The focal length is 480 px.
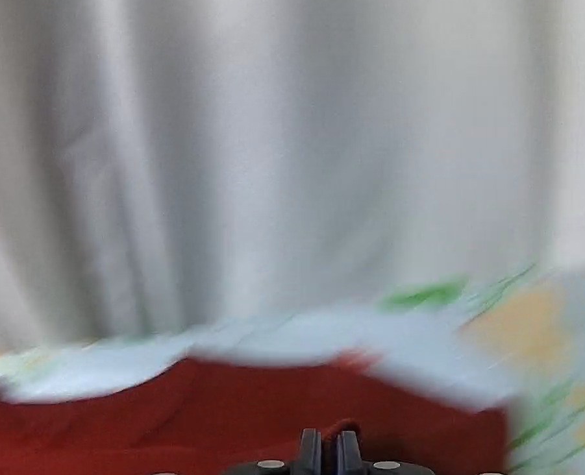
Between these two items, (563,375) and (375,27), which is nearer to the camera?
(563,375)

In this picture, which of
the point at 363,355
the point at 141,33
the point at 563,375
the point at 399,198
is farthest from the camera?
the point at 399,198

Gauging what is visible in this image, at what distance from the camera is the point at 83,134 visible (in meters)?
0.36

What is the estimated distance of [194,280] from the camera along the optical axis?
407mm

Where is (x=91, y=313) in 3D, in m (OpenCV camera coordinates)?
(-0.186, 0.063, 0.413)

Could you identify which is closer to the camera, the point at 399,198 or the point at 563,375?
the point at 563,375

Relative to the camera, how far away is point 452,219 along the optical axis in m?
0.37

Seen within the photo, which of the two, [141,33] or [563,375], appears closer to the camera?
[563,375]

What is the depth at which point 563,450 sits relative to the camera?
0.18m

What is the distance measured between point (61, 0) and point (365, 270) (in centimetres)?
33.3

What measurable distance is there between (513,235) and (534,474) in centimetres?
23.4

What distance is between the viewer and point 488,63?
31.4cm

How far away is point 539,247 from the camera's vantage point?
0.37 metres

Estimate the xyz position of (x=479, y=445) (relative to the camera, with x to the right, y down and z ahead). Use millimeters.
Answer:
(85, 92, 193)

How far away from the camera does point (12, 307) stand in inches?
16.31

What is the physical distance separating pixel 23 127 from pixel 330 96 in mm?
238

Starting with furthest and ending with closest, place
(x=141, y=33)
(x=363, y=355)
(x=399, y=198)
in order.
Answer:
1. (x=399, y=198)
2. (x=141, y=33)
3. (x=363, y=355)

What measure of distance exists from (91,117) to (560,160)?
0.37 metres

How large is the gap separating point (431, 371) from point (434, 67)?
0.690 ft

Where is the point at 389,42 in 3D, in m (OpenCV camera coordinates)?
(0.065, -0.140, 0.317)

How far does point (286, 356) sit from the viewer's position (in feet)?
0.97

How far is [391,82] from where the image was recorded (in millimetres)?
329

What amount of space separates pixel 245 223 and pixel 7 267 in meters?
0.21
